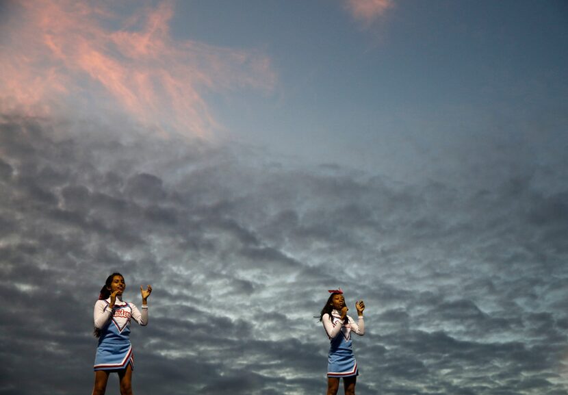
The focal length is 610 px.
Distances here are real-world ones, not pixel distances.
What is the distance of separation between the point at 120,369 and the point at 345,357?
5555mm

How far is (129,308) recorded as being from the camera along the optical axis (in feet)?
45.2

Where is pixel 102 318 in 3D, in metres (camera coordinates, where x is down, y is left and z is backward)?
(2.61, 3.92, -13.08)

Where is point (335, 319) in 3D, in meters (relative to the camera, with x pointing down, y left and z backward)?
(3.14, -1.33, -15.64)

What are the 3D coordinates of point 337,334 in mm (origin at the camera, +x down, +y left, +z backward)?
(3482, -1367, -15414)

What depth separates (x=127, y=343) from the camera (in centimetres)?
1340

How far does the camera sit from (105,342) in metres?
13.2

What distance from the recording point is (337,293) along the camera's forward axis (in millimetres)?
15930

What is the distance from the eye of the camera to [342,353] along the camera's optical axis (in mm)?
15297

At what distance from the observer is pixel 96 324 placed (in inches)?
515

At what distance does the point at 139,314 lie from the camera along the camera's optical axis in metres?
13.8

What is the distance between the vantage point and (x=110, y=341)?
1321 cm

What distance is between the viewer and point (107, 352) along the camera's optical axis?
13.1 meters

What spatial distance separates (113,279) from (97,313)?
840mm
